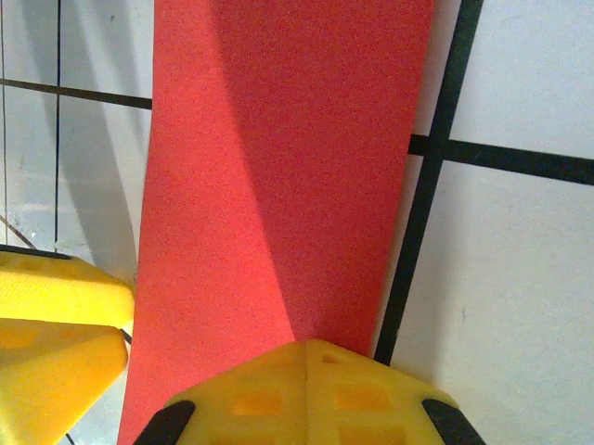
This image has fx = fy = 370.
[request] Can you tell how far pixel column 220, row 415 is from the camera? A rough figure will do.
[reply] 6 cm.
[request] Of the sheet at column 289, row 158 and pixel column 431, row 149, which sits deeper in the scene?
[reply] The sheet at column 289, row 158.
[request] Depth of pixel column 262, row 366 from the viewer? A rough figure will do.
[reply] 8 cm.
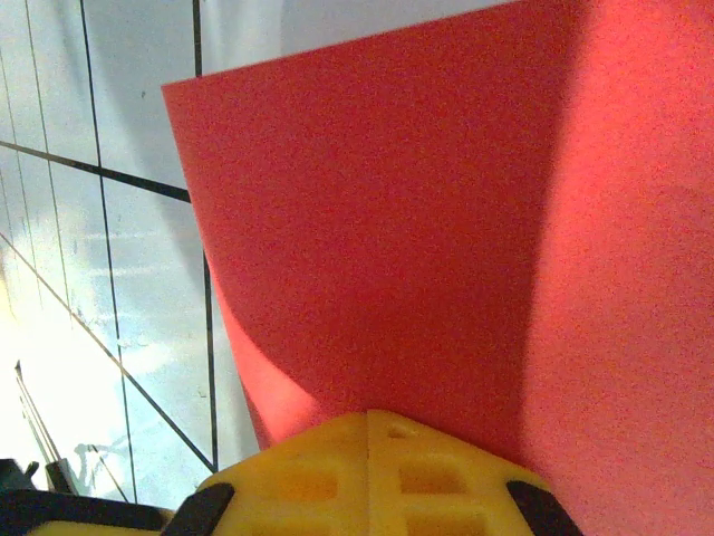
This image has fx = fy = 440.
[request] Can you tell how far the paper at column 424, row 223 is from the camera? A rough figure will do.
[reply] 7 cm.
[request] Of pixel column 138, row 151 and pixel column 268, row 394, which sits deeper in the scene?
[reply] Pixel column 138, row 151.
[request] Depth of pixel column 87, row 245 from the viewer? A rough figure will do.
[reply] 23 cm.
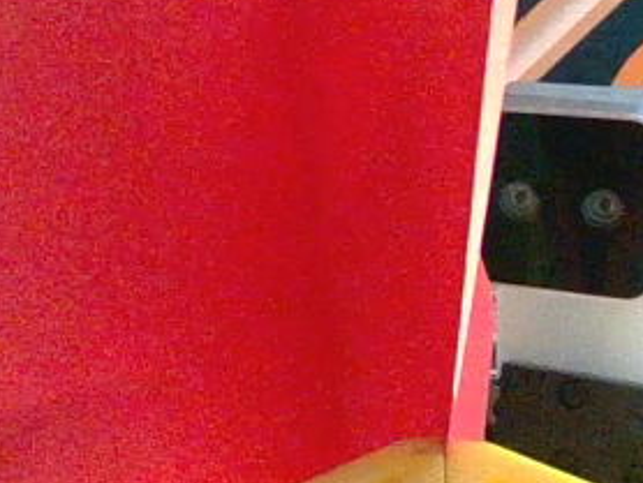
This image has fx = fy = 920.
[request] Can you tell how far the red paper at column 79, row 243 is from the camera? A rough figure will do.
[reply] 16 cm.
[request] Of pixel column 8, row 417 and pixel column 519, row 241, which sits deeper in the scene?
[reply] Pixel column 519, row 241.
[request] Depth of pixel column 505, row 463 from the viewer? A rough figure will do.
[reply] 9 cm.
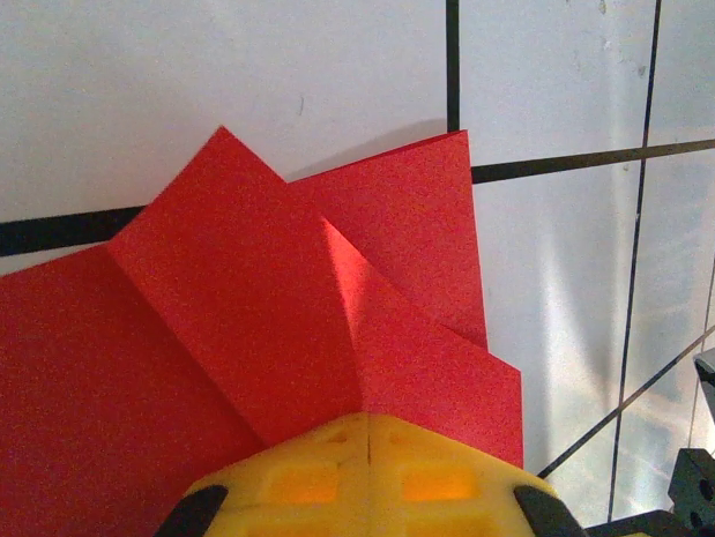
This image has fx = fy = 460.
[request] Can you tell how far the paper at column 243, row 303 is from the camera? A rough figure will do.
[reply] 7 cm.
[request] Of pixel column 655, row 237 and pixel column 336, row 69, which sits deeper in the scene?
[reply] Pixel column 655, row 237.
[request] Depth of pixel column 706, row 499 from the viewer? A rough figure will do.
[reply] 16 cm.
